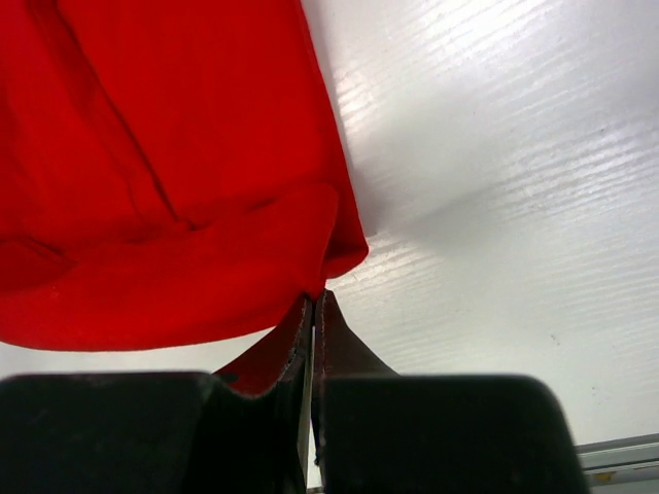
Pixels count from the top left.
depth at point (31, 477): 30 mm
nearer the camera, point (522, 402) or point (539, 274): point (522, 402)
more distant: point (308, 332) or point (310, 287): point (310, 287)
